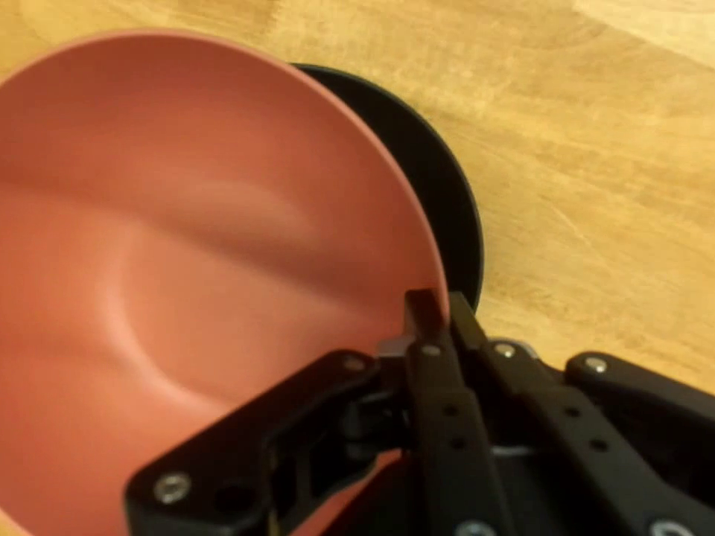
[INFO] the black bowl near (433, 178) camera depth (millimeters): 259
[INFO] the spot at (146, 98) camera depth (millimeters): 167
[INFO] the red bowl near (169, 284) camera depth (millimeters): 225
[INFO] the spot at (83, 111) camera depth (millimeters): 166
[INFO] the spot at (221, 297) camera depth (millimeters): 227
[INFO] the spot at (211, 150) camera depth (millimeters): 195
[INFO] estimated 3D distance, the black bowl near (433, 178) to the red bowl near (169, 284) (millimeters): 129
